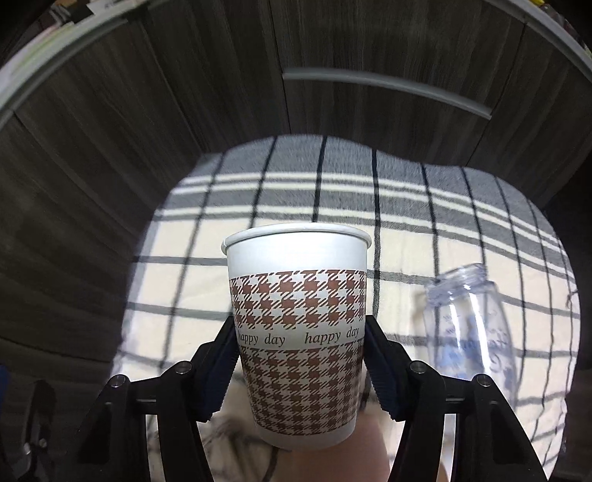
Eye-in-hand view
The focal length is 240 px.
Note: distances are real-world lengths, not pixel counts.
pixel (235,61) / pixel (331,415) distance	29 inches
pixel (190,146) z distance from camera	32 inches
viewer distance to pixel (235,61)	20 inches
pixel (382,132)-pixel (141,238) closer to camera	pixel (141,238)
